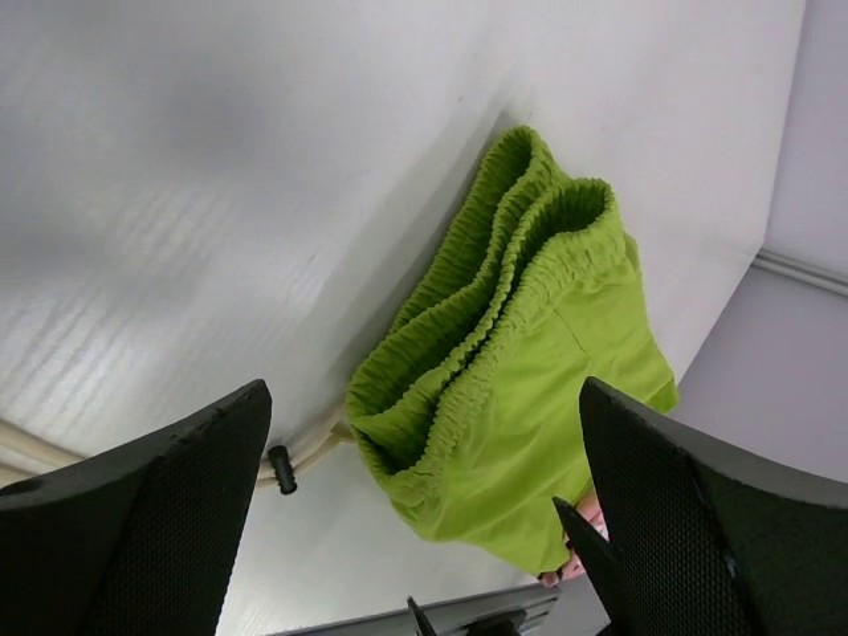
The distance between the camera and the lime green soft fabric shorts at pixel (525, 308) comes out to 24 cm.
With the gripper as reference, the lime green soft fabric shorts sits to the right.
